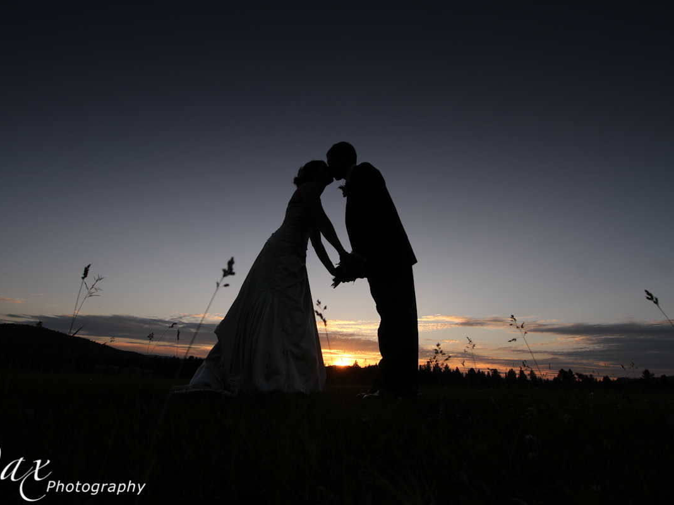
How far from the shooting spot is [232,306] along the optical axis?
461 centimetres

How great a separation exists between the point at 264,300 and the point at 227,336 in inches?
26.4

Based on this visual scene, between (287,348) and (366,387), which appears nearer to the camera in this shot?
(287,348)

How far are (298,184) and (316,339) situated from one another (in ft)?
8.09

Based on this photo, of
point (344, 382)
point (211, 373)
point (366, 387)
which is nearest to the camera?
point (211, 373)

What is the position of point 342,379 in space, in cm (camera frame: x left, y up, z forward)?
(-12, -346, 903)

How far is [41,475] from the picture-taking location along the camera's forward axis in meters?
1.17

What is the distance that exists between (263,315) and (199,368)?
44.7 inches

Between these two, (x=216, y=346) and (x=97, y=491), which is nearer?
(x=97, y=491)

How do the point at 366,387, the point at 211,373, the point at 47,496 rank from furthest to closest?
1. the point at 366,387
2. the point at 211,373
3. the point at 47,496

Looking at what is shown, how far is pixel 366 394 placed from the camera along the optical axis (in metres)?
4.15

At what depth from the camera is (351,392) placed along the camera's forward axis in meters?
5.21

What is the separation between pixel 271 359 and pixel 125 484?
2969 mm

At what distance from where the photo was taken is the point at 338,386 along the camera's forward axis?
7.24 meters

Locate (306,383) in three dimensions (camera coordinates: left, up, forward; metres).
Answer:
(0.40, -1.73, 4.35)

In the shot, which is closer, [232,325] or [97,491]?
[97,491]

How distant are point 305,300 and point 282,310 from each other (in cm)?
47

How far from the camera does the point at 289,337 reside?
439 cm

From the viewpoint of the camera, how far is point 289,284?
4.59 meters

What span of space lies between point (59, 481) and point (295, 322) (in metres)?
3.42

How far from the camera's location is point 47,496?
1031 millimetres

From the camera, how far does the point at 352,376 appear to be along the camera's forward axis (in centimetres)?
954

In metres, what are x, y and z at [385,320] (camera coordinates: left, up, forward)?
(-0.64, -0.92, 4.48)
